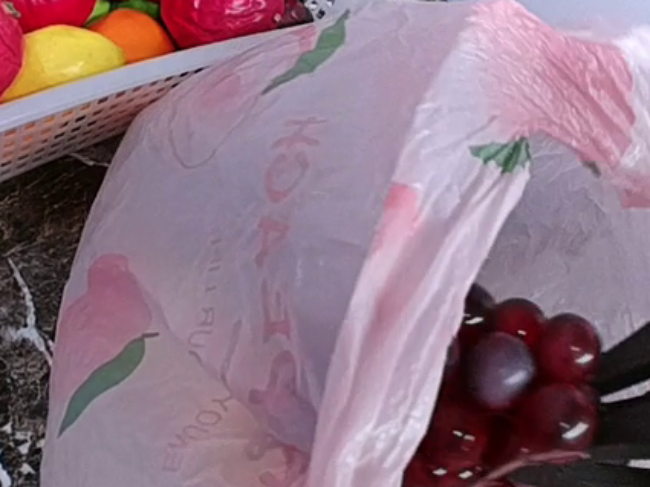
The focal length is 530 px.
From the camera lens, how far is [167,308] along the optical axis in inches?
6.54

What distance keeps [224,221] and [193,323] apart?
0.033m

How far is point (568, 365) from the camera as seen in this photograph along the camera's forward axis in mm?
123

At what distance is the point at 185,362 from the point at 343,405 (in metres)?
0.084

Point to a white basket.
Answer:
(16, 134)

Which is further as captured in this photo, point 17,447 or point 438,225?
point 17,447

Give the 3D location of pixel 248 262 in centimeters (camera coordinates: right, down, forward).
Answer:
(-2.1, 0.5, 14.5)

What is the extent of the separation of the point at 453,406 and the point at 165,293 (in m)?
0.100

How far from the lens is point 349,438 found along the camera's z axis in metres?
0.080

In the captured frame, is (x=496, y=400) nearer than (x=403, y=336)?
No

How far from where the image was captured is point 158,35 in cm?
28.7

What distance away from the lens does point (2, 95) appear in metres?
0.214

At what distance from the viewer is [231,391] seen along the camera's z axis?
5.44 inches

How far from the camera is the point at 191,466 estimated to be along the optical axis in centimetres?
13.2

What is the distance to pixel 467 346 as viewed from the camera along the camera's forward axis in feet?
0.434

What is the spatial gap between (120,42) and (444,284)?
0.823 feet

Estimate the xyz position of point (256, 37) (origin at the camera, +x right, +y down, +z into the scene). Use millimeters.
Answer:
(-37, -115, 277)

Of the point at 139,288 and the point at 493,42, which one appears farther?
the point at 139,288
